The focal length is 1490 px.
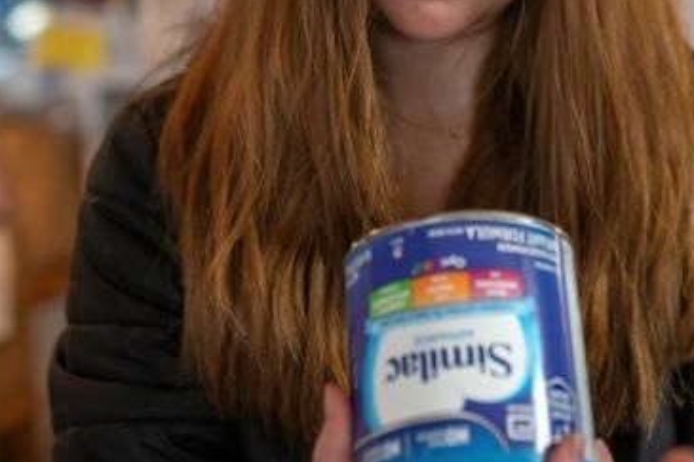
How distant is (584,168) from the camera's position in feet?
3.12

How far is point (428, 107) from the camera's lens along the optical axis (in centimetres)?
102

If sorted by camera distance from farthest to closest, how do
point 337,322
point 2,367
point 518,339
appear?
point 2,367, point 337,322, point 518,339

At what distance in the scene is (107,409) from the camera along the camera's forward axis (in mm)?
962

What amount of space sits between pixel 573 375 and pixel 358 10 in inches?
13.6

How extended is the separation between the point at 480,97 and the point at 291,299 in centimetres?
21

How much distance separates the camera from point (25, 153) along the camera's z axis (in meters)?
2.99

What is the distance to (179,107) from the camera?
101cm

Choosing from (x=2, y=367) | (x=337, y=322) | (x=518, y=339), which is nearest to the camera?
(x=518, y=339)

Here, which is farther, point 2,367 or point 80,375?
point 2,367

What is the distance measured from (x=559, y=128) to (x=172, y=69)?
1.26 feet

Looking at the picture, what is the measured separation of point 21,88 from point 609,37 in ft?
8.12

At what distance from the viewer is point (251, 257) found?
3.05ft

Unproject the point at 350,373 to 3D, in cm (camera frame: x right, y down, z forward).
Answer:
(0, 7, 68)

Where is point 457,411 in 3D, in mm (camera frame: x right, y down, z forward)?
(47, 77, 630)

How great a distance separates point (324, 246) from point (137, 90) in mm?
290

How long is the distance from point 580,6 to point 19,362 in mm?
2279

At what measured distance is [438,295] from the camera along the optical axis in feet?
2.16

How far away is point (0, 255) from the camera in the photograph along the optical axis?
9.60ft

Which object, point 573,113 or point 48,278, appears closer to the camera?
point 573,113

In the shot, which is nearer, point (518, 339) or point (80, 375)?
point (518, 339)

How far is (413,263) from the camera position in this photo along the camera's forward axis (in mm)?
670

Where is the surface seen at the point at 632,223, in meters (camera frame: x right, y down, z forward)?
(0.18, -0.01, 0.94)
